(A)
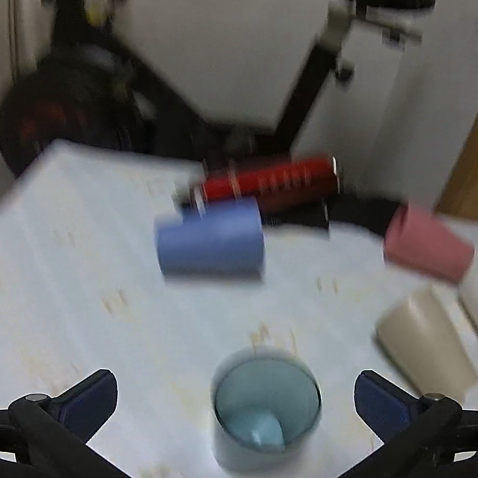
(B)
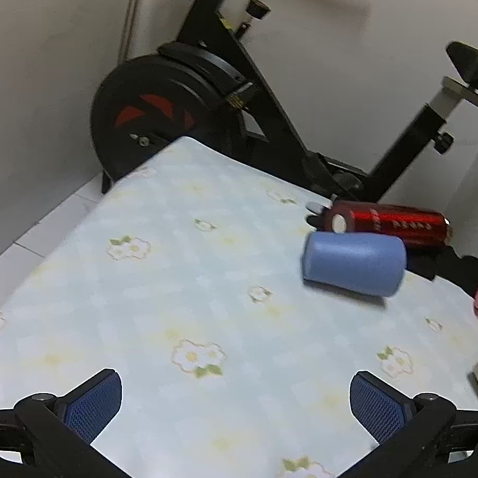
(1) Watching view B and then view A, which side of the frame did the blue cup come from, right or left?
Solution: Right
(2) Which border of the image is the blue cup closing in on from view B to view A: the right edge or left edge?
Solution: Left edge
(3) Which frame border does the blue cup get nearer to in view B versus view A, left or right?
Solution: Right
